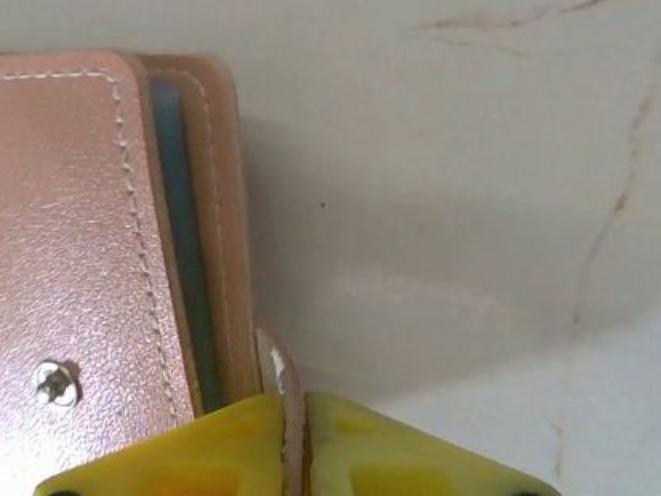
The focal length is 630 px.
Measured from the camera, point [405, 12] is 10.0 cm away.
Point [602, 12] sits 9.7 cm from the camera.
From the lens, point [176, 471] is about 7.2 cm away.
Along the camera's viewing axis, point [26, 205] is 8.9 cm out.
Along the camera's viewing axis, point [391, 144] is 10.9 cm out.
